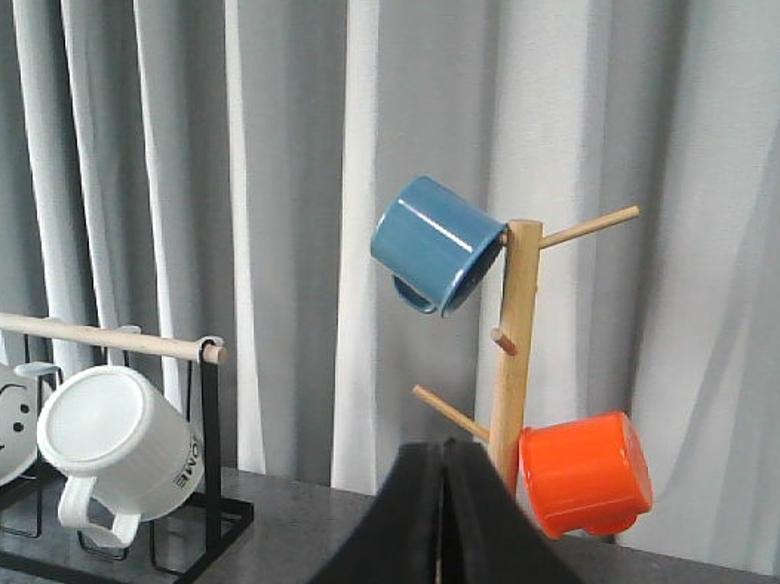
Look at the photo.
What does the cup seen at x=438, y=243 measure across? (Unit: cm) 7.5 centimeters
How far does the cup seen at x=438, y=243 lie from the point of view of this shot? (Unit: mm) 460 millimeters
